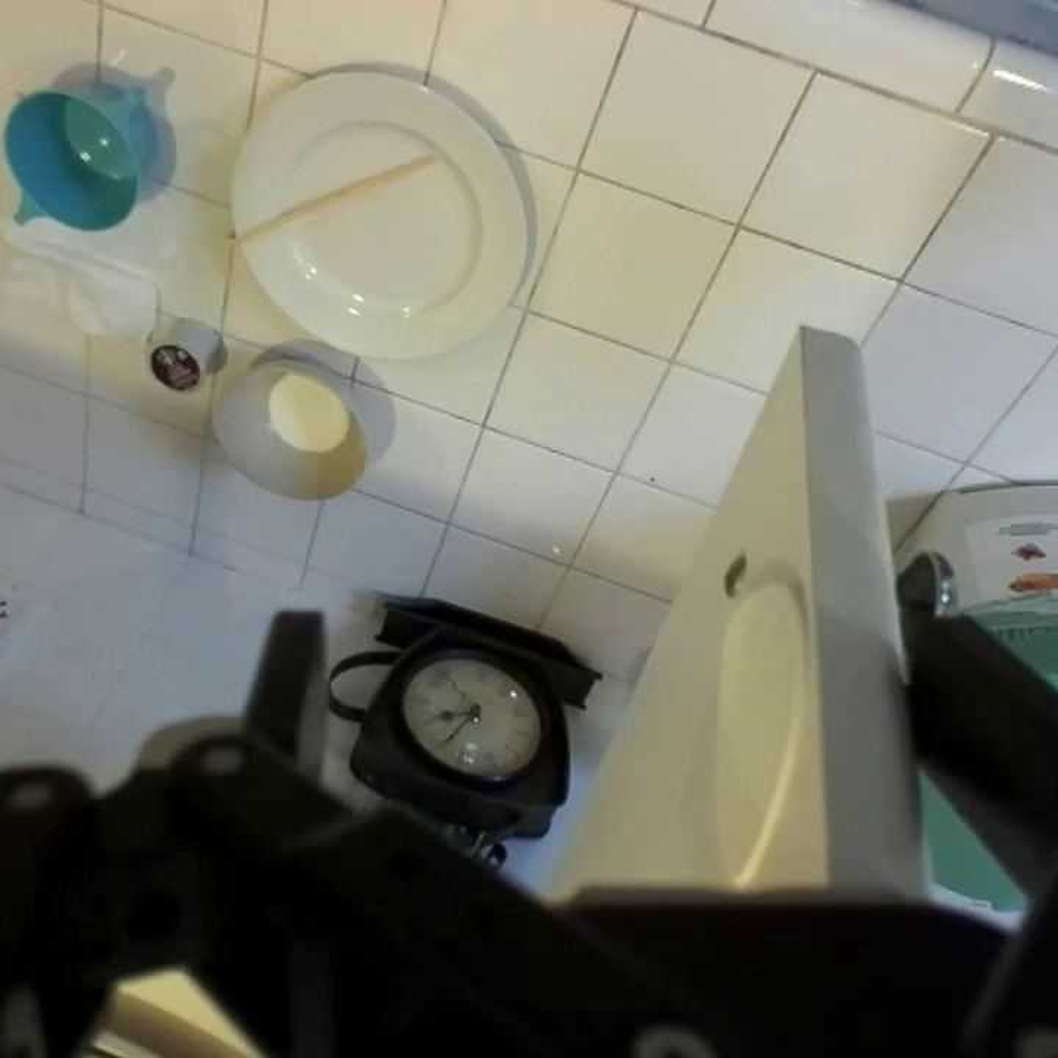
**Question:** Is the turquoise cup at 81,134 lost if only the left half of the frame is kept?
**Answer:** no

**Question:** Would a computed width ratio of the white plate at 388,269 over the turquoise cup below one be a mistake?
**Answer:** yes

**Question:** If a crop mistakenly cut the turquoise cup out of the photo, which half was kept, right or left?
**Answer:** right

